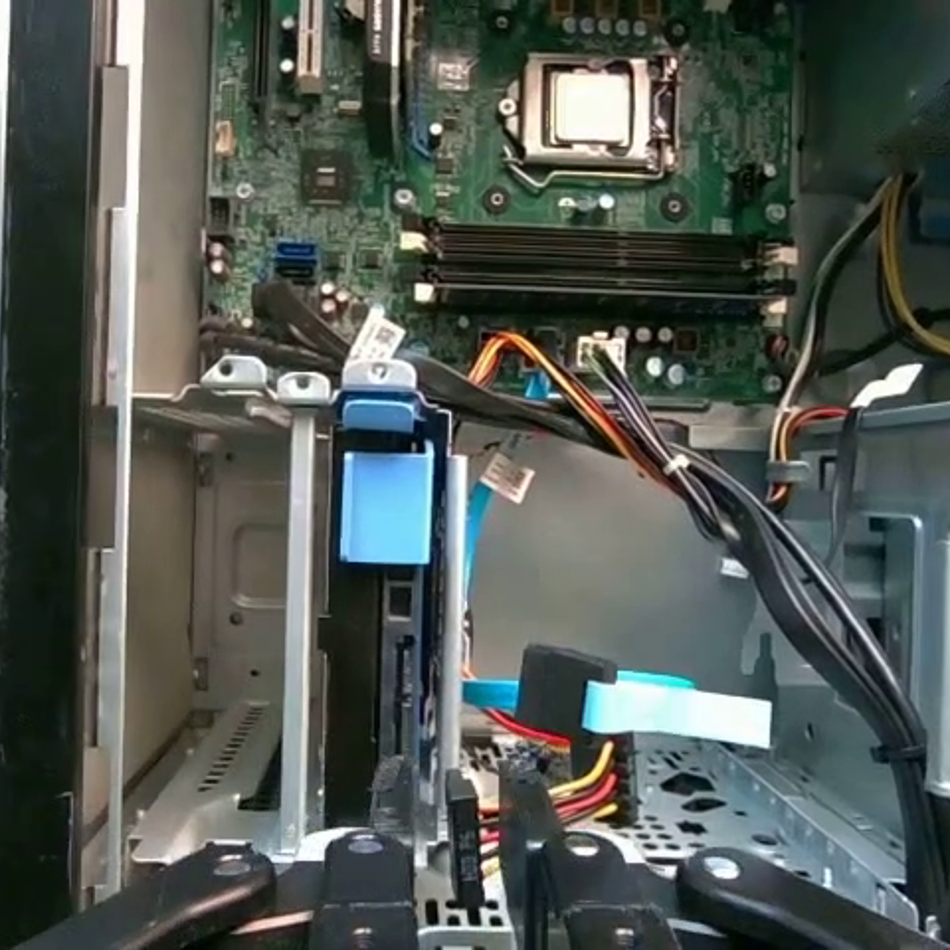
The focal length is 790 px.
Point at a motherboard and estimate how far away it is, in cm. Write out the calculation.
Location: (559, 173)
Opposite edges: (208, 201), (790, 201)
Size in the image = 790 - 208 = 582 px
True size ≈ 24.2 cm
Distance = focal length · true size / size in the image = 790 · 24.2 / 582 = 32.8 cm
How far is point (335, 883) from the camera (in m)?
0.101
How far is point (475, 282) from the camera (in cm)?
31.8
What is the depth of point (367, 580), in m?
0.189
